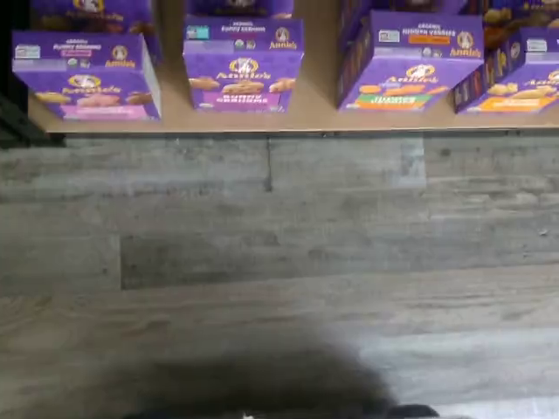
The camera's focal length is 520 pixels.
Input: what's the real distance the point at (410, 247) to the point at (539, 21)
In cm, please.
Output: 38.1 cm
Input: Does the point at (461, 256) sit beyond the 60 cm mark from the camera?
Output: Yes
Input: what depth is the point at (72, 236) at
In cm, please.
Output: 82.0 cm
Input: Going by depth from the camera, is the point at (129, 14) the nearer one relative to the point at (486, 207)?
Output: Yes
